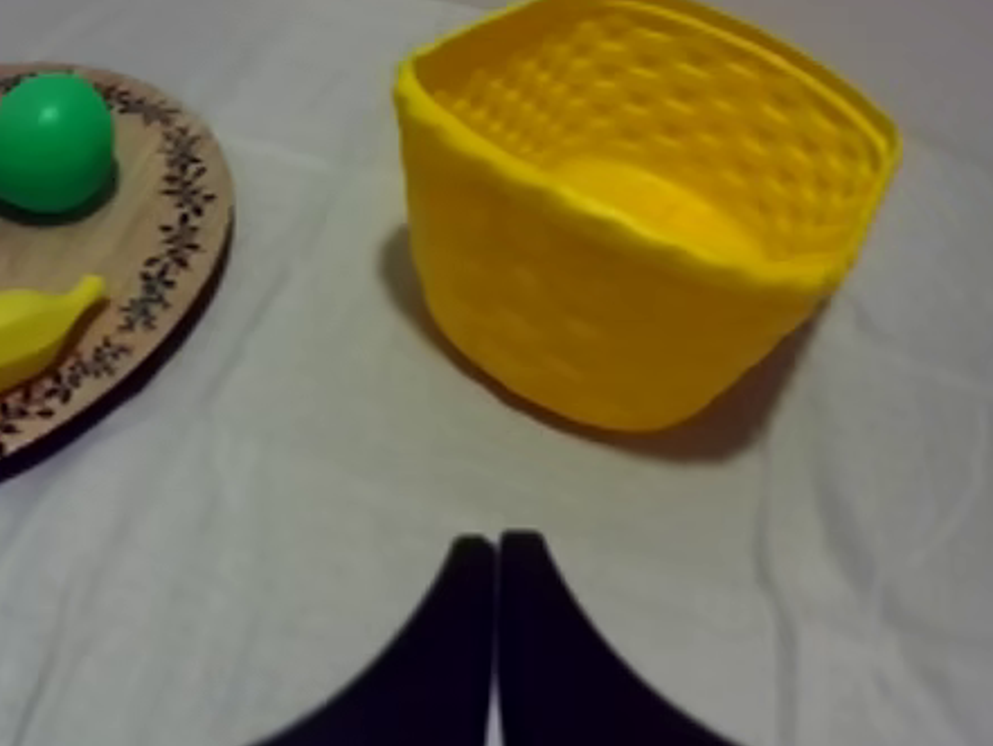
Is the basket near <609, 307>'s width bigger than 20 cm?
Answer: no
What's the depth to the basket near <609, 307> in cm? Just the number.
Answer: 28.7
